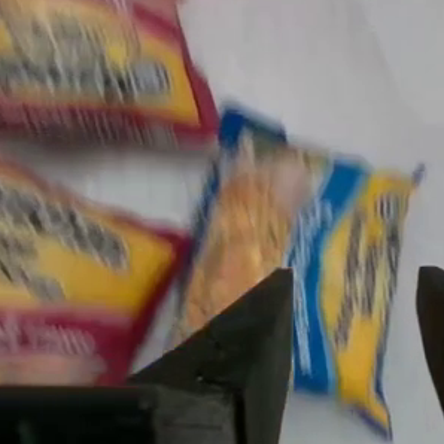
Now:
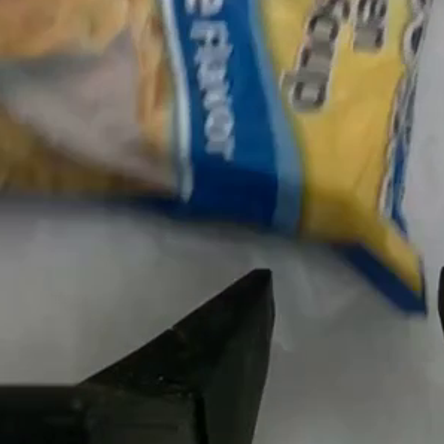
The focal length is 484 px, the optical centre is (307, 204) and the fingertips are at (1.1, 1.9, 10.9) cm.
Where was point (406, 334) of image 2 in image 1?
out of view
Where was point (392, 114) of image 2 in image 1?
[376, 345]
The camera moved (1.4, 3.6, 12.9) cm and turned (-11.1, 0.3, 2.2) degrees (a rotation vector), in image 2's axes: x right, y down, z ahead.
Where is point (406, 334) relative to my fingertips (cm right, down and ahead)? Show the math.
Same point in image 1: out of view, so can't triangulate
Depth ≈ 11.4 cm
Right of the camera = (x - centre x) · depth / focal length = (406 - 307) · 11.4 / 484 = 2.3 cm
Down from the camera = (y - centre y) · depth / focal length = (334 - 204) · 11.4 / 484 = 3.1 cm
From the fingertips = (right, down, depth) - fingertips = (2.3, 3.1, 11.4) - (1.1, 1.9, 10.9) = (1.2, 1.2, 0.5) cm
Would closing now pinch that exact spot? maybe
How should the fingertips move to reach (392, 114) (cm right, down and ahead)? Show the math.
Same point in image 1: (376, 345)
Lens distortion: small
Corrected for the turn = (376, 345) rotated by (11.1, -0.3, -2.2) degrees = (374, 245)
Disparity in y = 245 - 114 = 131 px
Pixels from centre = 245 - 204 = 41 px
Depth = (focal length · move down - pixels from centre · move ahead) / disparity = (484 · 3.6 - 41 · 12.9) / 131 = (1742.4 - 528.9) / 131 = 1213.5 / 131 = 9.3 cm
Right of the camera = (x - centre x) · depth / focal length = (392 - 307) · 9.3 / 484 = 1.6 cm
Down from the camera = (y - centre y) · depth / focal length = (114 - 204) · 9.3 / 484 = -1.7 cm
From the fingertips = (right, down, depth) - fingertips = (1.6, -1.7, 9.3) - (1.1, 1.9, 10.9) = (0.5, -3.6, -1.6) cm
Would closing now pinch that exact spot? no
